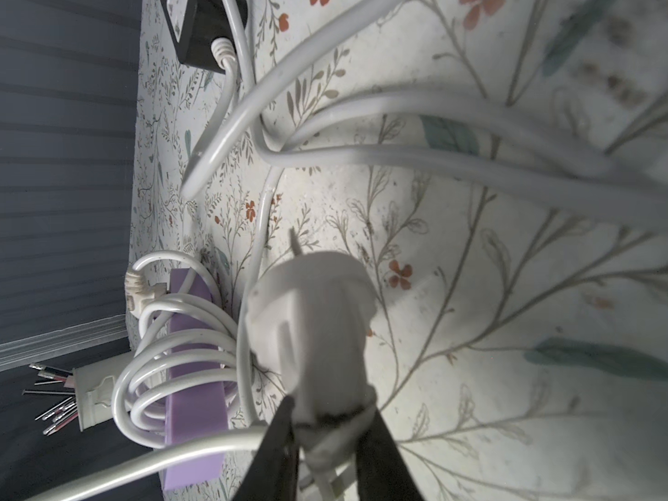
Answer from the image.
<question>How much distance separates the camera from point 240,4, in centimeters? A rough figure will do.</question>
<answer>About 18 cm.</answer>
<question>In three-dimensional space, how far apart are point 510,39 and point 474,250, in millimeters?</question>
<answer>About 57 mm.</answer>
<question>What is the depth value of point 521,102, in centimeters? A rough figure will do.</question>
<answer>About 8 cm.</answer>
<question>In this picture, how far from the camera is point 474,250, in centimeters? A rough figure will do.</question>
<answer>About 10 cm.</answer>
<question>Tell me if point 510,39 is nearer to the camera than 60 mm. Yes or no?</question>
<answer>No.</answer>
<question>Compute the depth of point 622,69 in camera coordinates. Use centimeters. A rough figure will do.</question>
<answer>About 7 cm.</answer>
